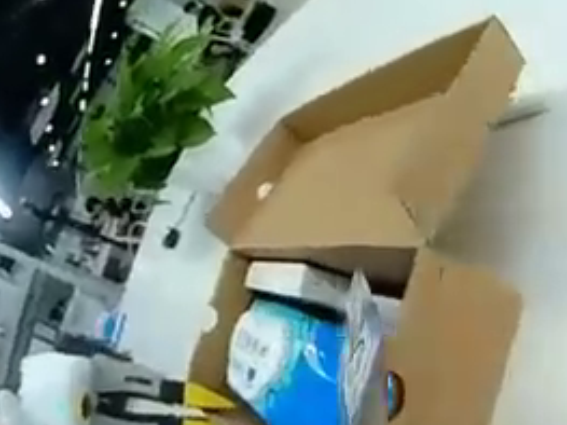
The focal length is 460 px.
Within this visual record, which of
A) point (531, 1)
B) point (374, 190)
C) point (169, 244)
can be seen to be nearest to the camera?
point (374, 190)

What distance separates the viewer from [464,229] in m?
0.313

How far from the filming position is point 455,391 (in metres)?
0.211

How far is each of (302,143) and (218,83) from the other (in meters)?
0.372

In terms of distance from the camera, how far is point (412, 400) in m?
0.198

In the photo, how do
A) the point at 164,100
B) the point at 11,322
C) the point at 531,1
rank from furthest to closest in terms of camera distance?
the point at 11,322 > the point at 164,100 > the point at 531,1

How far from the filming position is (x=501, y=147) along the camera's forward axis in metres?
0.311

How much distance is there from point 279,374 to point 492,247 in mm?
190

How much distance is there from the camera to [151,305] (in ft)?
3.972

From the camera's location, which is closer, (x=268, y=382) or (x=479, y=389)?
(x=479, y=389)

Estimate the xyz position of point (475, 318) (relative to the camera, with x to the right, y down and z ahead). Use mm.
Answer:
(101, 55, 220)

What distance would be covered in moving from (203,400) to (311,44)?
2.396 ft

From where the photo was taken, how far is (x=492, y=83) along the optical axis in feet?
0.767

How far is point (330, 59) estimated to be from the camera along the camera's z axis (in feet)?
2.414

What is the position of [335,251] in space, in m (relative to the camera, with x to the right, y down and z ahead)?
(0.034, 0.025, 0.296)

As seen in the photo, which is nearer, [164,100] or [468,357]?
[468,357]

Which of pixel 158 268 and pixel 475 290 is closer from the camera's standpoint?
pixel 475 290

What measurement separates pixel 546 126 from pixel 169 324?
0.861m

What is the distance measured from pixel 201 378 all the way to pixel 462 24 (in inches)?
18.01

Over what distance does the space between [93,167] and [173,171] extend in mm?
159

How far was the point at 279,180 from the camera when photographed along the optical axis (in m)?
0.492

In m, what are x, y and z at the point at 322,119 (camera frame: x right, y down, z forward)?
(0.039, -0.095, 0.458)

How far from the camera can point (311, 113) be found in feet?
1.521
